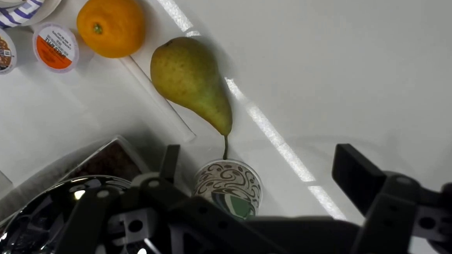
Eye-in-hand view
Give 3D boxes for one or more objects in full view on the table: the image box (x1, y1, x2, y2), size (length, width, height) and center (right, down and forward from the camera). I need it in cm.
- green pear: [150, 37, 232, 159], [12.1, 5.7, 6.0], [-1.9, -3.4, 28.6] cm

